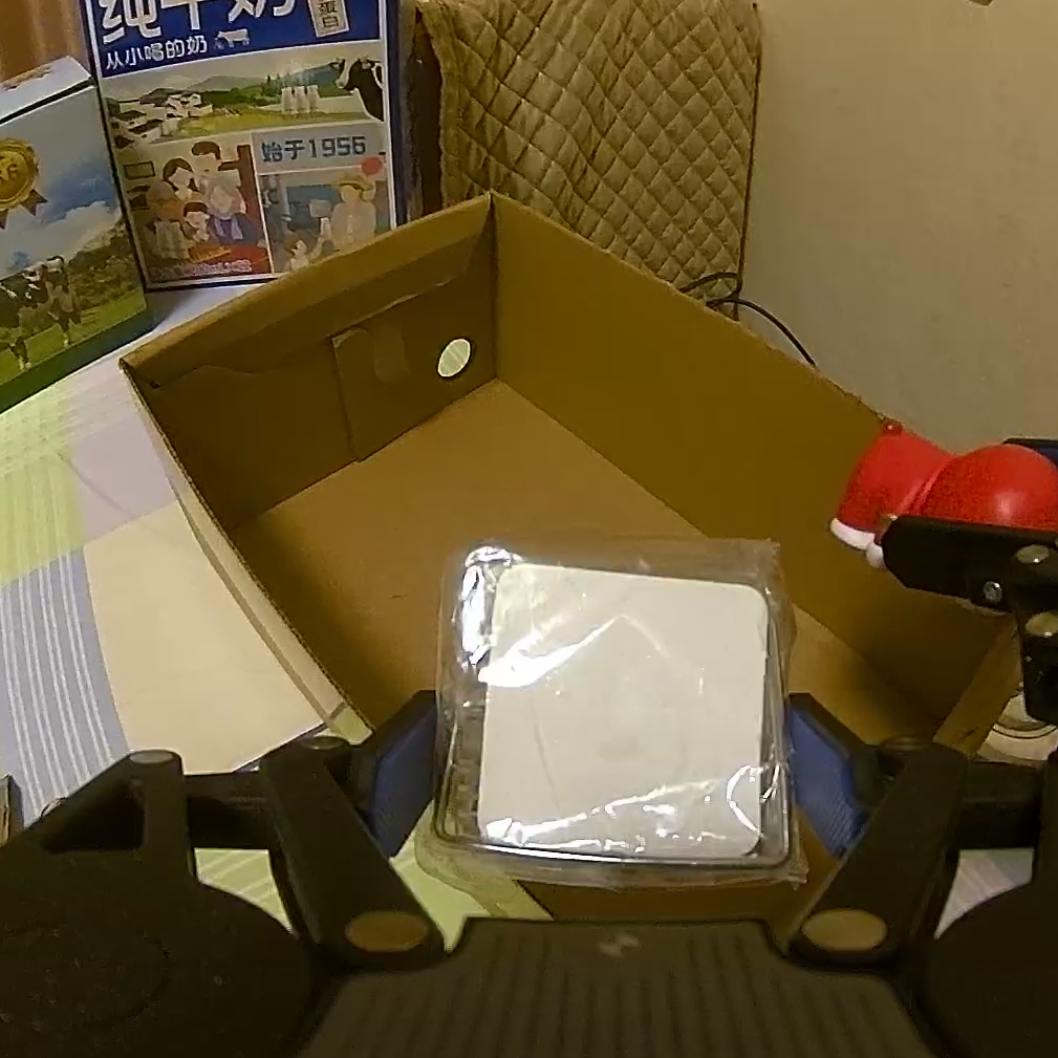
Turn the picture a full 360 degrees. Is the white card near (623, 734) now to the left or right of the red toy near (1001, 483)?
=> left
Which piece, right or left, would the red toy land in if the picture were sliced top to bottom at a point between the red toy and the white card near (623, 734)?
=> right
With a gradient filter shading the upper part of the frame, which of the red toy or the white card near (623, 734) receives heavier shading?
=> the red toy
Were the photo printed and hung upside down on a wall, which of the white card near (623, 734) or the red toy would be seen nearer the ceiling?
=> the white card
